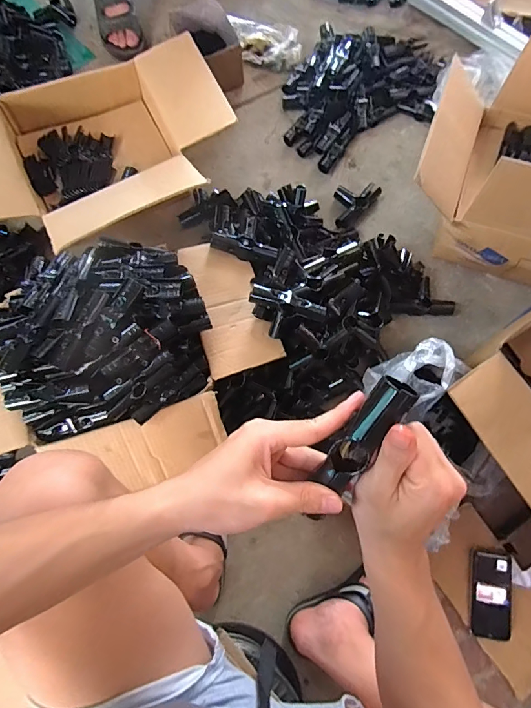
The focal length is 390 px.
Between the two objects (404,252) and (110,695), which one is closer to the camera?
(110,695)

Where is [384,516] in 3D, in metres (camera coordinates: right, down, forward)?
(0.089, 0.123, 0.294)

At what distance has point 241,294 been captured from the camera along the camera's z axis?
2.373ft

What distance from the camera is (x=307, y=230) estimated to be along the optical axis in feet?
2.768

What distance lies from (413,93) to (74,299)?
0.982m

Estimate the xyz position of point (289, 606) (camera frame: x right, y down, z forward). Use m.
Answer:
(0.043, 0.452, 0.695)

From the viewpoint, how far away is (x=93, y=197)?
2.512 feet

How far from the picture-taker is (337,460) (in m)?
0.299

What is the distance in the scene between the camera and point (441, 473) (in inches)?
11.05

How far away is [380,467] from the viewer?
288mm

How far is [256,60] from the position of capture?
3.446ft

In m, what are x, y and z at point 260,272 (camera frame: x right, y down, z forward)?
(-0.011, -0.158, 0.748)

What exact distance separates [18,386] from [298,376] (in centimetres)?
46.3

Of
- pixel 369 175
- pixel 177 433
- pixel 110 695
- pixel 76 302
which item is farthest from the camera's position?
pixel 369 175

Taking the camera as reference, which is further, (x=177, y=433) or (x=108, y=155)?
(x=108, y=155)

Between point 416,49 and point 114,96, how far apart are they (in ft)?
2.654

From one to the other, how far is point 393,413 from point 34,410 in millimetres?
588

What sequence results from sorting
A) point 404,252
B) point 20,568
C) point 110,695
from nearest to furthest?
point 20,568, point 110,695, point 404,252

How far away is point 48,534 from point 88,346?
34.8cm

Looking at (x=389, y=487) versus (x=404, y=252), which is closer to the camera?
(x=389, y=487)

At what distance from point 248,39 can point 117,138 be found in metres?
0.495

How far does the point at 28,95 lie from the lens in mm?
805

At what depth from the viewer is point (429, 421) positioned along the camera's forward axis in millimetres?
796
